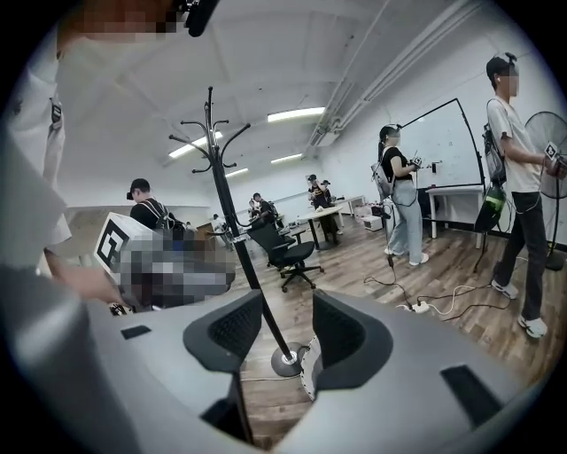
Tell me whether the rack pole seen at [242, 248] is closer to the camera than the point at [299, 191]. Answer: Yep.
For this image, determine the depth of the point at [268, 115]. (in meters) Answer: 2.10 m.
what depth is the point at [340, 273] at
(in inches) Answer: 67 in.
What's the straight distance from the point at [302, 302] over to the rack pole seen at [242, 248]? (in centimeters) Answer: 114 cm.
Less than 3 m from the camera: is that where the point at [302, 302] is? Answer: Yep.
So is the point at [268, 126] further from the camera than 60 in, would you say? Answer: Yep.
